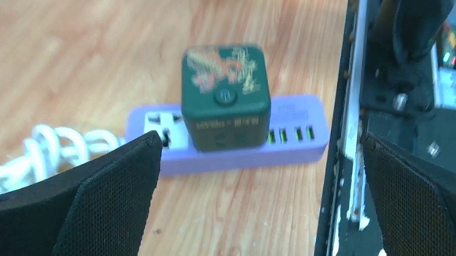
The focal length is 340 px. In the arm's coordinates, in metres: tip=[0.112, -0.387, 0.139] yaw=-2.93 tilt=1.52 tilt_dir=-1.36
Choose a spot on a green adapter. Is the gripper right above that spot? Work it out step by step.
Green adapter: pixel (227, 99)
Where the gripper would land: (256, 224)
Error right in the picture ≈ -0.021 m
Error up in the picture ≈ 0.047 m
Picture right, in the arm's axes = (cos(yaw), sin(yaw)) = (cos(-2.93), sin(-2.93)) = (-0.978, -0.210)
Picture up, in the arm's axes = (-sin(yaw), cos(yaw)) = (0.210, -0.978)
Move = error right × picture right + error up × picture up = -0.021 × (-0.978, -0.210) + 0.047 × (0.210, -0.978) = (0.030, -0.042) m
New position = tip + move = (0.112, -0.387) + (0.030, -0.042) = (0.142, -0.429) m
Length of the move = √(0.030² + (-0.042)²) = 0.052 m
Lined up (within 0.02 m)? 0.052 ≥ 0.02, so no
